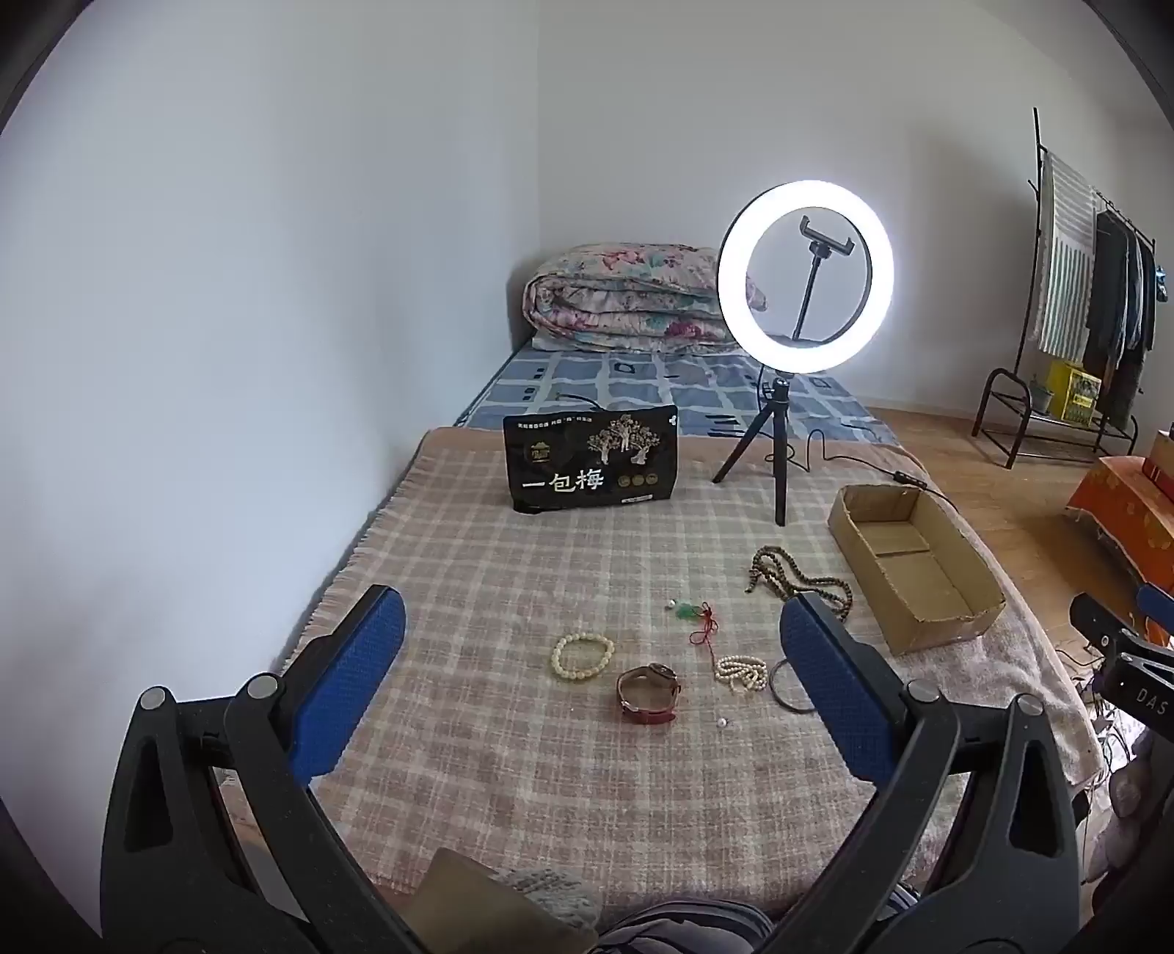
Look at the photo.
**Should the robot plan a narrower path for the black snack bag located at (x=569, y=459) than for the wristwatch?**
No.

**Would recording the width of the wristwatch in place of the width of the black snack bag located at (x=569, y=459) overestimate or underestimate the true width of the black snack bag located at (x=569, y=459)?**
Underestimate.

